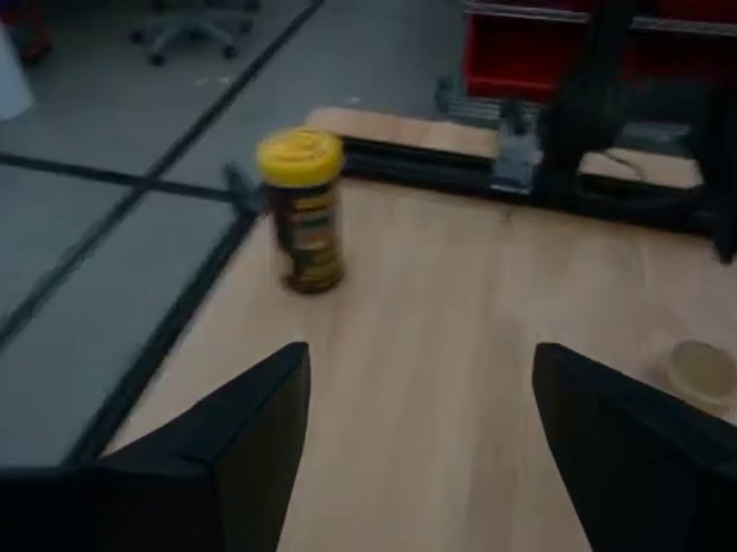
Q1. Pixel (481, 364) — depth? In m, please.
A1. roughly 0.32 m

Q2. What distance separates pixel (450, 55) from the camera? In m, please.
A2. roughly 2.87 m

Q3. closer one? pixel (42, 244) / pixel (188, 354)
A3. pixel (188, 354)

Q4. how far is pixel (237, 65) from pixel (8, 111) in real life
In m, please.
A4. roughly 1.12 m

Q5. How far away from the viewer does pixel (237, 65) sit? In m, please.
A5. roughly 2.76 m

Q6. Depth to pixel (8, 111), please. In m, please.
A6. roughly 2.34 m

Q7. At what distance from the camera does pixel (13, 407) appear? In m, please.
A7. roughly 1.32 m

